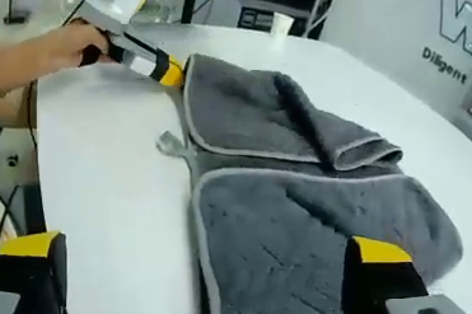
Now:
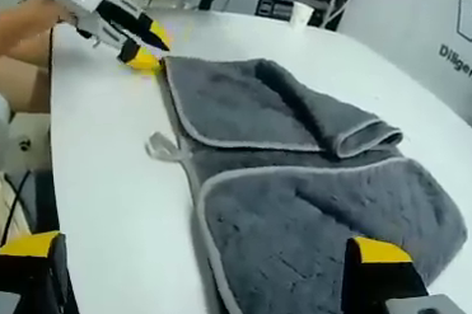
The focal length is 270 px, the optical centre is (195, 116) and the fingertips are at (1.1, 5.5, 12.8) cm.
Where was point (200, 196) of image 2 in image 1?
[197, 186]
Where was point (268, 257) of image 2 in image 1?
[252, 243]
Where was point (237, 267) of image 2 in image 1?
[220, 247]
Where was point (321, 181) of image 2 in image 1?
[313, 186]
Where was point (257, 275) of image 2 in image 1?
[238, 257]
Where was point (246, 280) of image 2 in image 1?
[226, 259]
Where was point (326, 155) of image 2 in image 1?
[323, 167]
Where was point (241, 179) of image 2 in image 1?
[236, 176]
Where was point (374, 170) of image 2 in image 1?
[370, 184]
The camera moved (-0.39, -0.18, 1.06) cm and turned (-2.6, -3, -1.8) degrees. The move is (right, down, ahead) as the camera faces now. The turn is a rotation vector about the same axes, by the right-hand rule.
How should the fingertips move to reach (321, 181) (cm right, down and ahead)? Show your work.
Match in image 1: (313, 186)
Lens distortion: too large to triangulate
Depth by eye ~ 23.8 cm
Right of the camera ~ 12.3 cm
Down from the camera ~ 6.3 cm
Offset = (right, down, depth) - fingertips = (12.3, 6.3, 23.8) - (1.1, 5.5, 12.8) = (11.2, 0.8, 11.0) cm
Between the fingers? no
